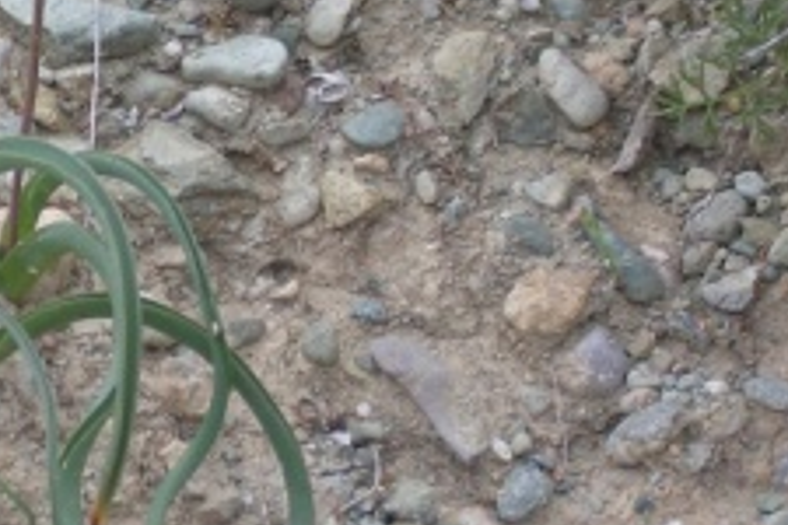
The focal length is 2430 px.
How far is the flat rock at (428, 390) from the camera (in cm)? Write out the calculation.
Edge pixels: (383, 334), (487, 452)
Real span ≈ 18.0 cm
Span in pixels = √((487 − 383)² + (452 − 334)²) = 157 px
Depth = focal length × real span / span in pixels = 2430 × 18.0 / 157 = 278.6 cm
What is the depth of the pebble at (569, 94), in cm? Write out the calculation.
Edge pixels: (541, 51), (600, 124)
Real span ≈ 11.5 cm
Span in pixels = √((600 − 541)² + (124 − 51)²) = 94 px
Depth = focal length × real span / span in pixels = 2430 × 11.5 / 94 = 297.3 cm
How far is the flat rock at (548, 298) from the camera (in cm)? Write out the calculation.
Edge pixels: (502, 302), (592, 301)
Real span ≈ 10.4 cm
Span in pixels = √((592 − 502)² + (302 − 301)²) = 90 px
Depth = focal length × real span / span in pixels = 2430 × 10.4 / 90 = 280.8 cm
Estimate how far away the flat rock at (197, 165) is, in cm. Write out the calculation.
Edge pixels: (149, 121), (238, 205)
Real span ≈ 14.5 cm
Span in pixels = √((238 − 149)² + (205 − 121)²) = 122 px
Depth = focal length × real span / span in pixels = 2430 × 14.5 / 122 = 288.8 cm
